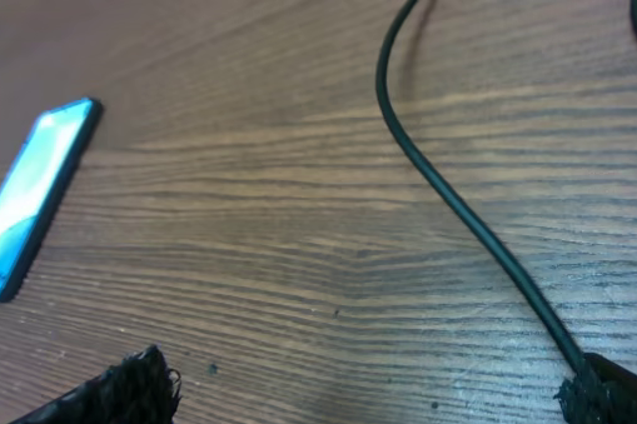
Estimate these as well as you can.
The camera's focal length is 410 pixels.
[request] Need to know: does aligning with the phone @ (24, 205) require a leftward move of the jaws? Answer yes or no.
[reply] Yes.
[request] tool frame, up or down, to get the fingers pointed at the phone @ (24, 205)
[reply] Down.
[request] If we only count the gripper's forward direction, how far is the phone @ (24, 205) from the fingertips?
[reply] 0.189 metres.
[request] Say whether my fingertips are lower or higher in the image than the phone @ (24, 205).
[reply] Lower.
